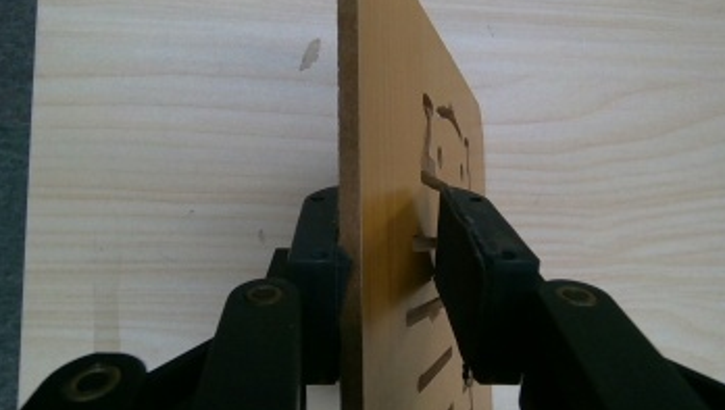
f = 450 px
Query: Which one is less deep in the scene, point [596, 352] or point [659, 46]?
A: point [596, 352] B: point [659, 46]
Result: A
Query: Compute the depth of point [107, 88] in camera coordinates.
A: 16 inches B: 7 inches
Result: B
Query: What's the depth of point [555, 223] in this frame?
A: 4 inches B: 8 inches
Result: B
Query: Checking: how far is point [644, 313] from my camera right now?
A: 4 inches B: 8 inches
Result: B
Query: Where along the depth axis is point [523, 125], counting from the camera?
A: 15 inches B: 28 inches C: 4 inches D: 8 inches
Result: D
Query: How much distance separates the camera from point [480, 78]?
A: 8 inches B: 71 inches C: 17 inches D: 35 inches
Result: A
